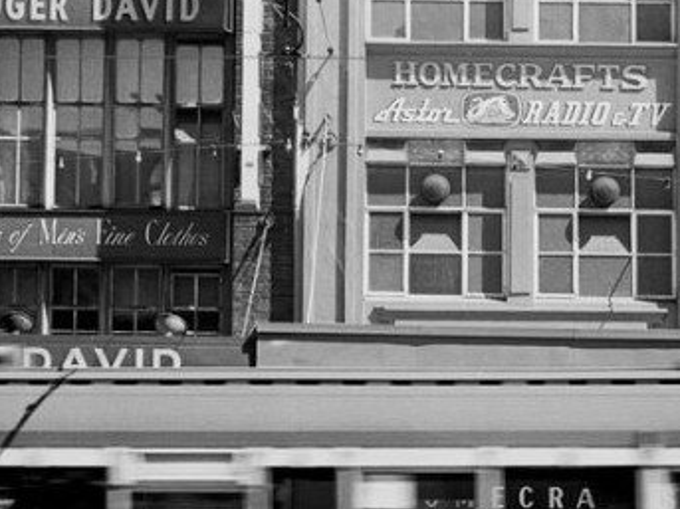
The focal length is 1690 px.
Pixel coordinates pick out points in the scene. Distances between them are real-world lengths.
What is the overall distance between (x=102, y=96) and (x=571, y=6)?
6.72 metres

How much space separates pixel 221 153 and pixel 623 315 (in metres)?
6.05

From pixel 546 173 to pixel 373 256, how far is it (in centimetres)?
264

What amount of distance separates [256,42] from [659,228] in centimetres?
618

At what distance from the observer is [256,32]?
78.5 ft

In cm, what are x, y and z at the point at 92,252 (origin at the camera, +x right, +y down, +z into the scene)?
(-345, -3, 2353)

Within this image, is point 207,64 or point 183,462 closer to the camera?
point 183,462

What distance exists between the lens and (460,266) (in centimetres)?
2307

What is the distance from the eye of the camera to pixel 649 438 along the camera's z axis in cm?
1029

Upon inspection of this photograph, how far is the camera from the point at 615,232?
2309 cm

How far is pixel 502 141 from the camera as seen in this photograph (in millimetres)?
23212

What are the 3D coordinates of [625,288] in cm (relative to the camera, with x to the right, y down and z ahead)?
(390, 46, 2302)

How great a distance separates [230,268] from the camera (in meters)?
23.5

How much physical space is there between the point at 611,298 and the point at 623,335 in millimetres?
1900

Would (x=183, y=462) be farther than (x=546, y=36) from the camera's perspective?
No

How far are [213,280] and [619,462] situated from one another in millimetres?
13997

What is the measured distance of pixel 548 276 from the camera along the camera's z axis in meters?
23.0

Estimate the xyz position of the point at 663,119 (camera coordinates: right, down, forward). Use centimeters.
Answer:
(445, -185, 2329)

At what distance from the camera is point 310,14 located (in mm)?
23414

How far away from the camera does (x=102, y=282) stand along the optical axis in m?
23.8
